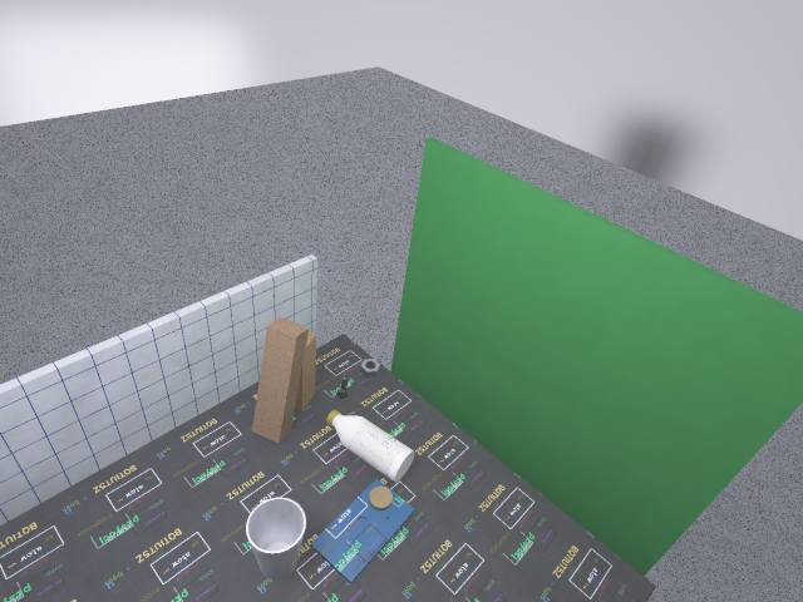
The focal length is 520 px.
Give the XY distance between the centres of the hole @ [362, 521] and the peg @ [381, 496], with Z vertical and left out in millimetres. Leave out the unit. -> 52
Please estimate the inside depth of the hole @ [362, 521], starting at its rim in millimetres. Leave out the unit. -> 4
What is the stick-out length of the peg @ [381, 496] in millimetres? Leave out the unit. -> 10
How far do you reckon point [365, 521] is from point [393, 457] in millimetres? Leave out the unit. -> 116
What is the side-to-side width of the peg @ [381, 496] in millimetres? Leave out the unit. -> 42
